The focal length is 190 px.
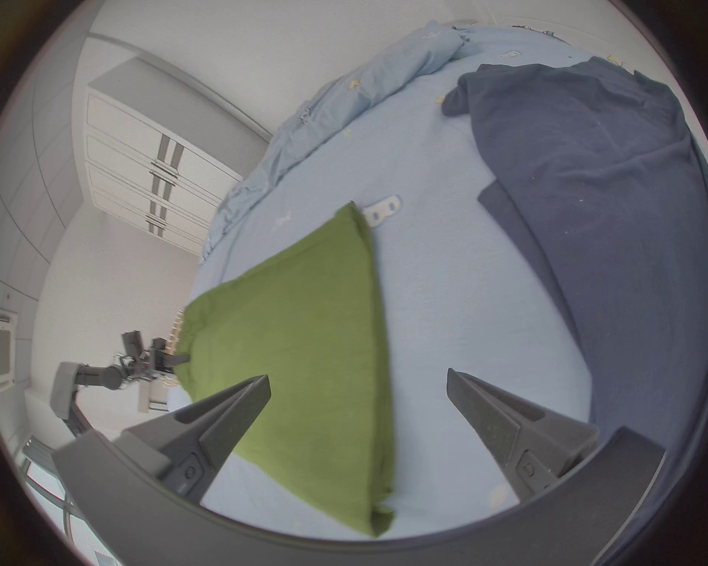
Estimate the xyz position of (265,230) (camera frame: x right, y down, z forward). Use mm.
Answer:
(-192, -117, 389)

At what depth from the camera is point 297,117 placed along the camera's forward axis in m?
0.46

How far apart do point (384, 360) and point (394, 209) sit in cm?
13.6

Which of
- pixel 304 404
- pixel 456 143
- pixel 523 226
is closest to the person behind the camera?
pixel 523 226

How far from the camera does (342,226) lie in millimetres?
202

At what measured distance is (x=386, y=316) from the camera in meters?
0.14

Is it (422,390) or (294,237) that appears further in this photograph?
(294,237)

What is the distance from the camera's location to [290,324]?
17.8cm

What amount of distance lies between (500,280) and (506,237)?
0.03m

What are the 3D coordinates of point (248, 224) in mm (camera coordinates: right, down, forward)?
(-318, -180, 525)

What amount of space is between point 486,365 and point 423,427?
5.3cm

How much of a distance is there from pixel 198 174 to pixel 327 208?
4.702 ft

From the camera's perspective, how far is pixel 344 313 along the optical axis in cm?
15.3

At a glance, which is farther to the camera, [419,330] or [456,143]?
[456,143]

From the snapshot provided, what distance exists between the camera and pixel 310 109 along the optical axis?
0.43 m

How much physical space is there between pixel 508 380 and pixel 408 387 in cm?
6.0

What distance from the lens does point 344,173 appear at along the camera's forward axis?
26.8cm

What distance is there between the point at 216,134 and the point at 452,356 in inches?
65.34

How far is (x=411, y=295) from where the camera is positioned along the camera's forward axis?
0.443 feet

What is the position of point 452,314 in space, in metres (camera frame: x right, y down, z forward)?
(0.063, 0.019, 0.112)

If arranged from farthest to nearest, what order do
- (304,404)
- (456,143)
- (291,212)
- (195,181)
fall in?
(195,181) > (291,212) > (456,143) > (304,404)

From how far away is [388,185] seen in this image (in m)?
0.19

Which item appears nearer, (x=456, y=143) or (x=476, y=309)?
(x=476, y=309)
